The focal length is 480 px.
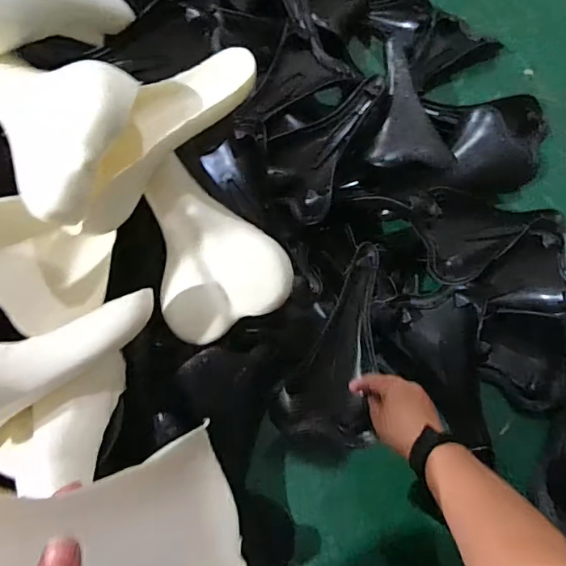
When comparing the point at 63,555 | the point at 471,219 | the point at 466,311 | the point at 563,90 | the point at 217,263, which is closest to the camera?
the point at 63,555

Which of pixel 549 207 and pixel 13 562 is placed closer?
pixel 13 562

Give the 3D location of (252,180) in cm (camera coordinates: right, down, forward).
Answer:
(-3.8, -14.4, 64.8)

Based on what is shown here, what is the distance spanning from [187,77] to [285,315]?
0.309m

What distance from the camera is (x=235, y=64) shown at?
462mm

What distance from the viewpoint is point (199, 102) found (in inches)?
19.63

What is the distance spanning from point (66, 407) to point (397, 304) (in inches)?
16.99

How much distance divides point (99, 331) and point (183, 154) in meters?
0.221

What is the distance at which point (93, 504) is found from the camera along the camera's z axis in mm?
332

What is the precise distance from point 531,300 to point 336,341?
285 millimetres

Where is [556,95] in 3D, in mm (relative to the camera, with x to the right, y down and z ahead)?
(496, -341, 793)

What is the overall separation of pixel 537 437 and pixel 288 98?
0.588 meters

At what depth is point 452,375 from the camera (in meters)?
0.665

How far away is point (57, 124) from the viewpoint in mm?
490

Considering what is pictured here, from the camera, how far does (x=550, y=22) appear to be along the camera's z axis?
850 mm

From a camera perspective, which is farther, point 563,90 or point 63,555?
point 563,90

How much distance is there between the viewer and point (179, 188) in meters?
0.570

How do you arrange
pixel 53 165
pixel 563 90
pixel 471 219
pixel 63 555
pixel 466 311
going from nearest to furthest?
pixel 63 555
pixel 53 165
pixel 466 311
pixel 471 219
pixel 563 90

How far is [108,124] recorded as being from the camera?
434mm

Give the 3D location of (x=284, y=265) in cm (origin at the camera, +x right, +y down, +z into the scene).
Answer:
(0.5, -2.5, 57.4)

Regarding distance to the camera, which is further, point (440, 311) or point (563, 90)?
point (563, 90)

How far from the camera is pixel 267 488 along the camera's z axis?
66.1 cm

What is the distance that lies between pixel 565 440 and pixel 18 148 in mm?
697
